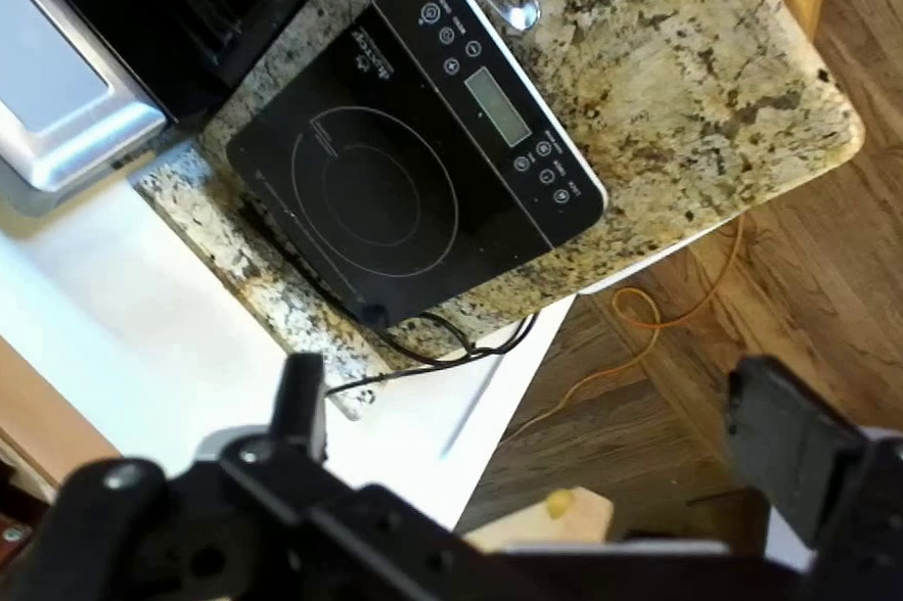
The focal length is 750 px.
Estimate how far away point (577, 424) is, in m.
2.285
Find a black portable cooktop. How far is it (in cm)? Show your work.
Pixel: (406, 158)
Edge pixels: (328, 47), (489, 278)
Apparent span = sqrt((489 - 328)^2 + (278 - 47)^2) = 282 px
Physical span ≈ 28.8 cm
Distance from the camera = focal length * physical span / apparent span = 750 * 28.8 / 282 = 76.6 cm
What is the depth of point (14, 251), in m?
0.814
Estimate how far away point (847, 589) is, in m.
0.080
